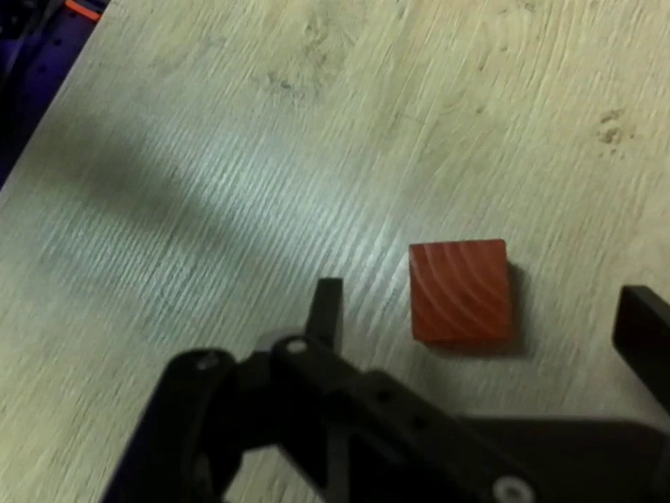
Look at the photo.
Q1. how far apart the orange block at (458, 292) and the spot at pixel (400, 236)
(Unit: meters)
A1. 0.053 meters.

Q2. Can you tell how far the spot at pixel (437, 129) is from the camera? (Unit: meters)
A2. 0.259 meters.

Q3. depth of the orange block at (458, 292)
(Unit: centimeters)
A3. 20.9 centimeters.

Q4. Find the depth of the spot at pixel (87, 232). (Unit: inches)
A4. 11.5 inches.

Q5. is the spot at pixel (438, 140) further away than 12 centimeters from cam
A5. Yes.

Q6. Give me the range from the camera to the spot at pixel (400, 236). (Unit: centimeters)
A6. 25.2 centimeters.

